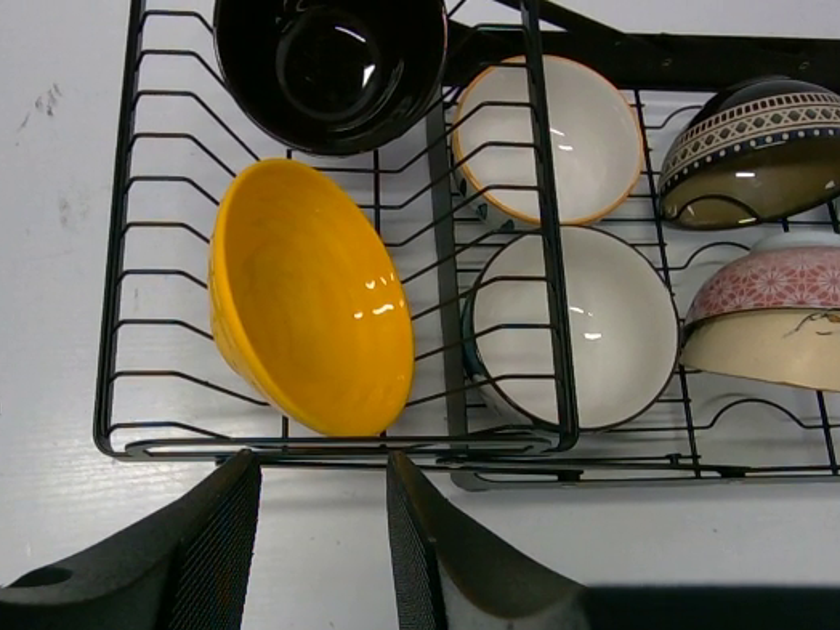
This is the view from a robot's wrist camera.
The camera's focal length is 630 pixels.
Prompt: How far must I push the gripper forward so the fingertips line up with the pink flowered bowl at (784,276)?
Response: Approximately 17.1cm

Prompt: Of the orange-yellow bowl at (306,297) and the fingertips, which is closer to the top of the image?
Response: The orange-yellow bowl at (306,297)

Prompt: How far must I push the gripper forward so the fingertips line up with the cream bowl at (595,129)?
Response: Approximately 28.2cm

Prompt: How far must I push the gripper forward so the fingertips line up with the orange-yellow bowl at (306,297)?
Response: Approximately 13.6cm

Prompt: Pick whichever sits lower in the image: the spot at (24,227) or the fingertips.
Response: The fingertips

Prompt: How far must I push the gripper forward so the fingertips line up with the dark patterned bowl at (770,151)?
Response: Approximately 24.4cm

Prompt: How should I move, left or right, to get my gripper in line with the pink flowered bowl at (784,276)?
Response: Right

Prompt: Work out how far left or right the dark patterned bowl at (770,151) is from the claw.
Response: 23.9cm right

